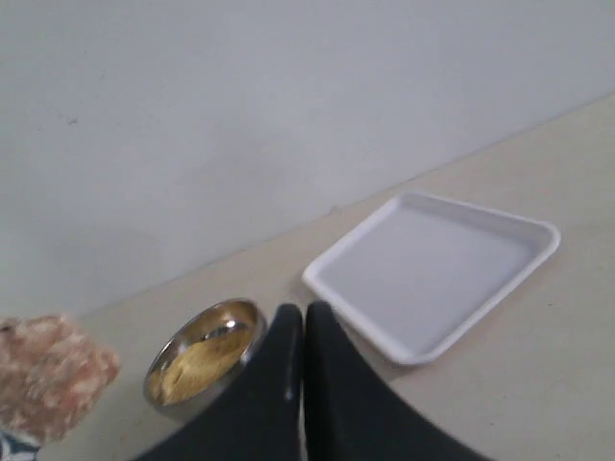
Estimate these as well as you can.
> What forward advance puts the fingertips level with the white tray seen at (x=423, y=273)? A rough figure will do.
~13 in
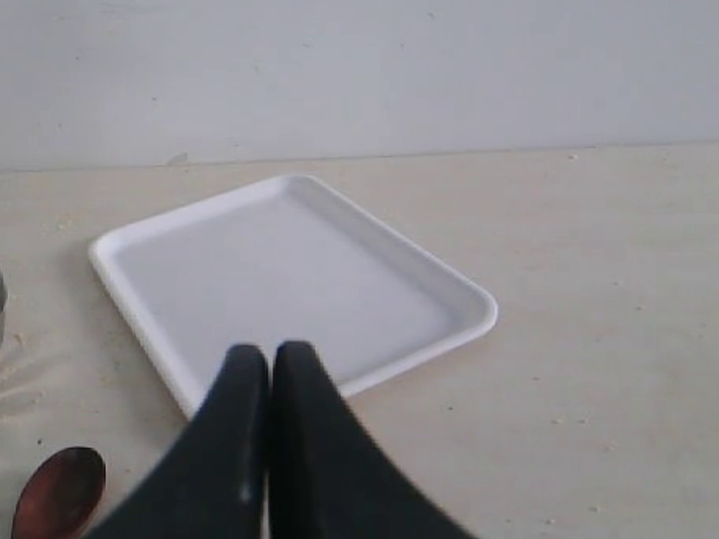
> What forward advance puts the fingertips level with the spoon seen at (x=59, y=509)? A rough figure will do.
~8 in
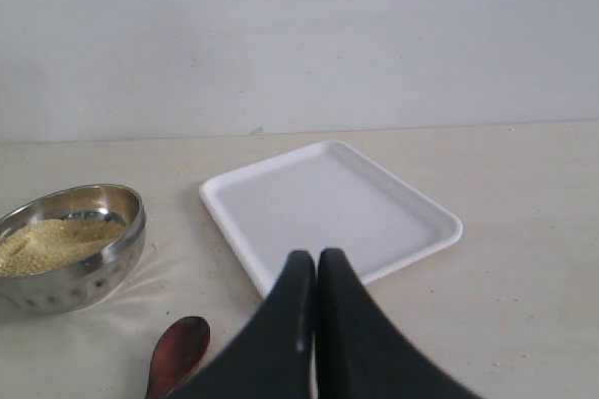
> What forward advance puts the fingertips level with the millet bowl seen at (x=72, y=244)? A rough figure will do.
~12 in
